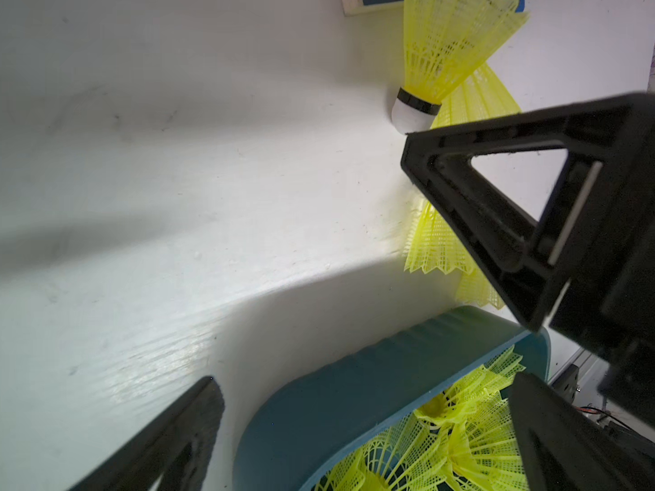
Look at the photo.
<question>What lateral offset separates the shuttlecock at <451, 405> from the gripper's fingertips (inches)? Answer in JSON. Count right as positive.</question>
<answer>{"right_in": 2.3}</answer>
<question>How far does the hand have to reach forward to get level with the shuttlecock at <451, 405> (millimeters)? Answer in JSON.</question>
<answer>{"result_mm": 72}</answer>
